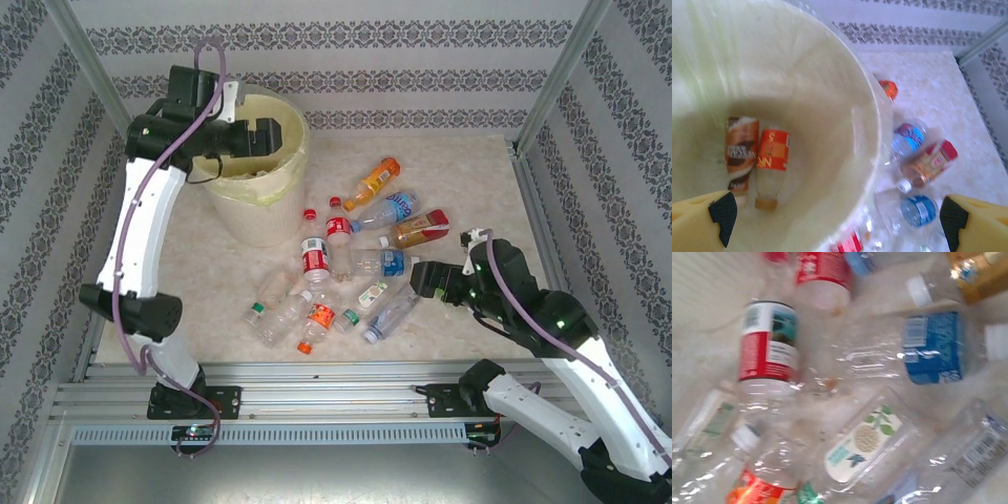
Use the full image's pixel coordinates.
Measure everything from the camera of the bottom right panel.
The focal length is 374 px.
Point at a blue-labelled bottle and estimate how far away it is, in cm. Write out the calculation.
Location: (931, 345)
Edges: (917, 312), (924, 384)
Span in pixels = √((924 − 917)² + (384 − 312)²) = 72 px
True span ≈ 6.5 cm
Depth = focal length × true span ÷ span in pixels = 374 × 6.5 ÷ 72 = 33.8 cm
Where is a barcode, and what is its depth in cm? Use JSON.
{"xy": [983, 451], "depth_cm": 28.1}
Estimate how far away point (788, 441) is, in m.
0.367
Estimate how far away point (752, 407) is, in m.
0.392
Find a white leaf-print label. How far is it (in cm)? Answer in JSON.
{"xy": [862, 442], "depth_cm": 31.6}
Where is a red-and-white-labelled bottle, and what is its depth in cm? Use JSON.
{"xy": [769, 343], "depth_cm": 39.3}
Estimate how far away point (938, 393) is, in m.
0.363
